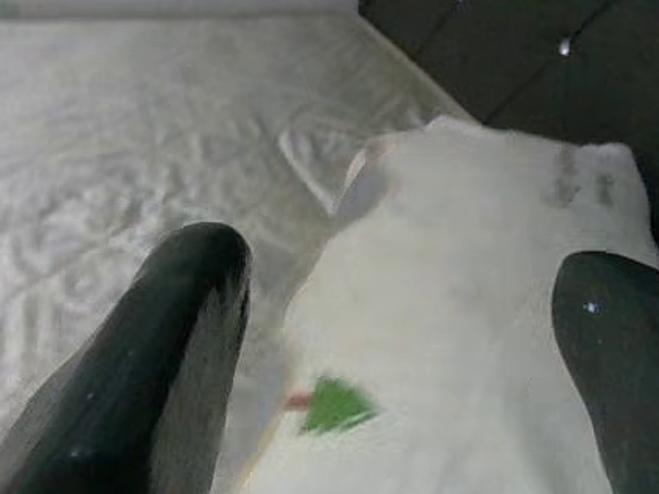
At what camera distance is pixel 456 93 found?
3.290ft

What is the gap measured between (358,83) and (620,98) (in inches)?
17.89

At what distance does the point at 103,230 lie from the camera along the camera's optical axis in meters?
0.683

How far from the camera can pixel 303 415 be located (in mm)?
369

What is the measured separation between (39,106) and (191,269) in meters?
0.916

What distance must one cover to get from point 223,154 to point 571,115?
44.2 centimetres

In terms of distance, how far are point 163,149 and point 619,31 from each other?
0.561 meters

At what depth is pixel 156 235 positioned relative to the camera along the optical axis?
687 mm

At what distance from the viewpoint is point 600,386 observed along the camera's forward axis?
0.298ft

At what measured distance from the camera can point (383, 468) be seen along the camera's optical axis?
0.334 metres

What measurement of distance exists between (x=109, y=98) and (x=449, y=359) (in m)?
0.733

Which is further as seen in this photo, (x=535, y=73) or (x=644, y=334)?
(x=535, y=73)

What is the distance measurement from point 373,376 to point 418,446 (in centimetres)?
5.1

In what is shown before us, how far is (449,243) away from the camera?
0.450 metres

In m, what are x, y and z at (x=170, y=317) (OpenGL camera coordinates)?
(-0.018, -0.008, -0.074)

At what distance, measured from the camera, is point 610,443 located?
3.50 inches

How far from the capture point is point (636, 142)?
673mm

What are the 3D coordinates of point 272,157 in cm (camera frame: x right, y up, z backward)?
(-7.2, 11.6, -83.0)

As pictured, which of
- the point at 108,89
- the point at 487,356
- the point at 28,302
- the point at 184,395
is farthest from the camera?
the point at 108,89

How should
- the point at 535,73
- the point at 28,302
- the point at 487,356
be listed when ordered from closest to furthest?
1. the point at 487,356
2. the point at 28,302
3. the point at 535,73

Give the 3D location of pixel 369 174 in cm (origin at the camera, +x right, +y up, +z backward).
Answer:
(3.7, 6.6, -57.6)

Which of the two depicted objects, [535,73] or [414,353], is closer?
[414,353]

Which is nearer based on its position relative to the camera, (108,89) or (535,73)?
(535,73)
